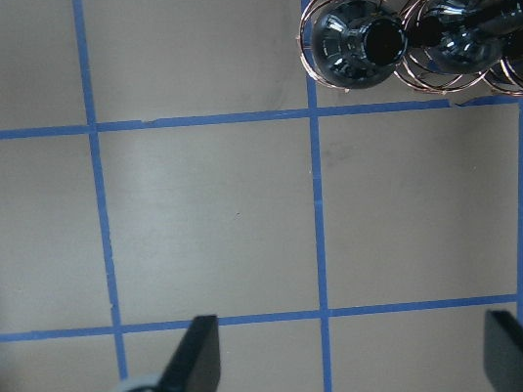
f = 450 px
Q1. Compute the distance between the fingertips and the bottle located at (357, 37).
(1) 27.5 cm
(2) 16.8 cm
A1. 2

